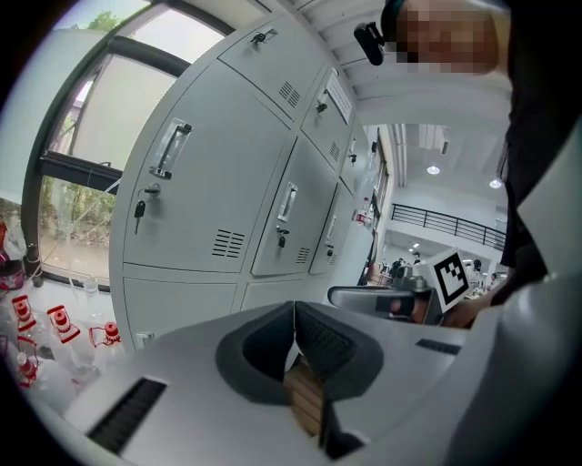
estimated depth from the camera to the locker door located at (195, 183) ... 9 inches
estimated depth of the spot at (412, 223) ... 187 inches
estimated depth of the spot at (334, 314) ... 3 inches
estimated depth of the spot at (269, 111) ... 11 inches
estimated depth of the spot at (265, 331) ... 3 inches
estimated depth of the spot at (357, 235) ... 33 inches
